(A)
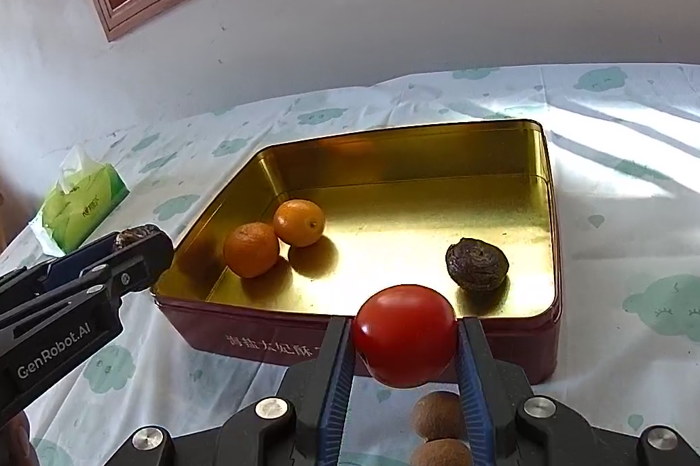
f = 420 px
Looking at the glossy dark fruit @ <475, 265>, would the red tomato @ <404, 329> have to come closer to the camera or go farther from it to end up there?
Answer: Farther
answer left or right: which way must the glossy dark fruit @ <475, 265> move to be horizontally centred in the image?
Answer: Left
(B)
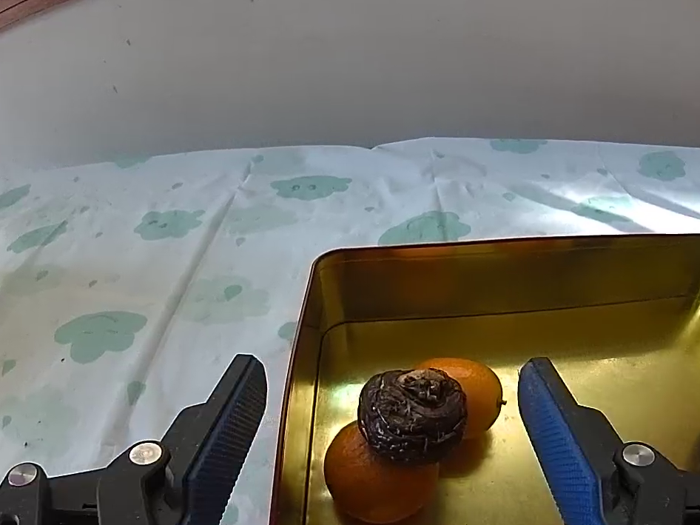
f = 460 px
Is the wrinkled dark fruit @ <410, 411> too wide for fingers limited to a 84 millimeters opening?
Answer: No
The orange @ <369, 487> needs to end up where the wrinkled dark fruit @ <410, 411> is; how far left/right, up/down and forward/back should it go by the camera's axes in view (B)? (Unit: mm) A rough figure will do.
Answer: Right 13 millimeters / up 30 millimeters / back 3 millimeters
